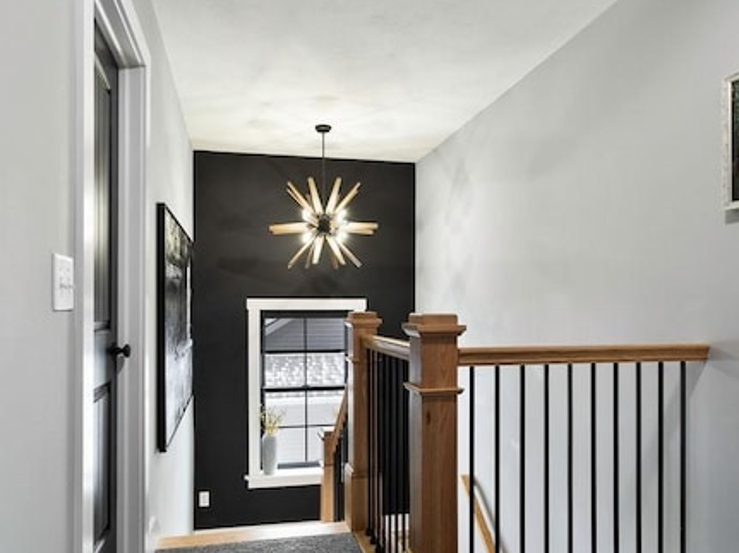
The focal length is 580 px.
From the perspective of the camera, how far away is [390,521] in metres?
2.38

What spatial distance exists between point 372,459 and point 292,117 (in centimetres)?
278

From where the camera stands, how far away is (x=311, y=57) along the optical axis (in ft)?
11.1

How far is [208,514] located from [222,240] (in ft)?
8.31

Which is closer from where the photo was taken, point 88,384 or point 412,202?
point 88,384

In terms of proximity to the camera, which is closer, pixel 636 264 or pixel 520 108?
pixel 636 264

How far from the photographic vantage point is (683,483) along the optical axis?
223cm

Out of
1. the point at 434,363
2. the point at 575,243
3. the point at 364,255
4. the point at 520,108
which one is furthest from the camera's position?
the point at 364,255

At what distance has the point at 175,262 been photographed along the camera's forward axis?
3.23 m

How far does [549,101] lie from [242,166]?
9.86 ft

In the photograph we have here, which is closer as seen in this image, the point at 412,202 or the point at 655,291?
the point at 655,291

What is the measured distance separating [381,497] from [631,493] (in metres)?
1.10

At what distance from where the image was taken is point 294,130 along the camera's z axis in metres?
4.75

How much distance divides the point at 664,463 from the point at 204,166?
4.40 meters

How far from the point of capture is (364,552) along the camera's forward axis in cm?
243

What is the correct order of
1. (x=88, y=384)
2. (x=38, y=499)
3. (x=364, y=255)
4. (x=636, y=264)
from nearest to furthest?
(x=38, y=499) → (x=88, y=384) → (x=636, y=264) → (x=364, y=255)

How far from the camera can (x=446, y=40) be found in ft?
10.5

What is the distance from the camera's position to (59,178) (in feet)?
4.14

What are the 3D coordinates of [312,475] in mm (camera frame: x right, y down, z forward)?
(-547, 1912, 5425)

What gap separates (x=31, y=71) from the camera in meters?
1.10

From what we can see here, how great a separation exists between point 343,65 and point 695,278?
2.24 metres

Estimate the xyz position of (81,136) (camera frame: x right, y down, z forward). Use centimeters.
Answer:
(-69, -34, 137)

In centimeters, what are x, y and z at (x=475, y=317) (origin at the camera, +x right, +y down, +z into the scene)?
(79, 31, 436)
